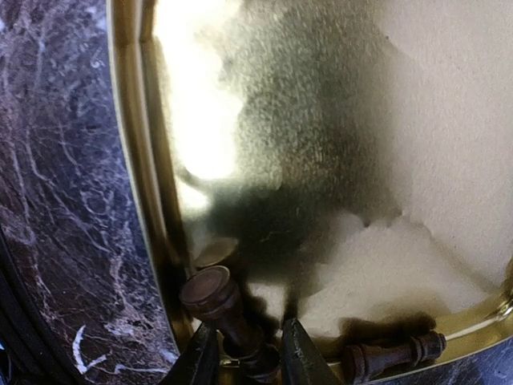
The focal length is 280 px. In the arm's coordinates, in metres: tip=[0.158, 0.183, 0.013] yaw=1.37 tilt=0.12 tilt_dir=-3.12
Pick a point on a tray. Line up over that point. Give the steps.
Tray: at (326, 140)
Going straight down, the gripper lands at: (250, 332)
Gap right in the picture ≈ 0.021 m
Gap up in the picture ≈ 0.069 m
Picture right, in the arm's axes = (cos(yaw), sin(yaw)) = (cos(1.37), sin(1.37)) = (0.199, 0.980)
Picture up, in the arm's axes = (-sin(yaw), cos(yaw)) = (-0.980, 0.199)
Move = gap right · picture right + gap up · picture up = 0.021 · (0.199, 0.980) + 0.069 · (-0.980, 0.199) = (-0.063, 0.034) m
Target = tip + move = (0.158, 0.183) + (-0.063, 0.034) = (0.095, 0.217) m
Length of the move = √((-0.063)² + 0.034²) = 0.072 m
Lined up to begin with (within 0.02 m)? 0.072 ≥ 0.02, so no
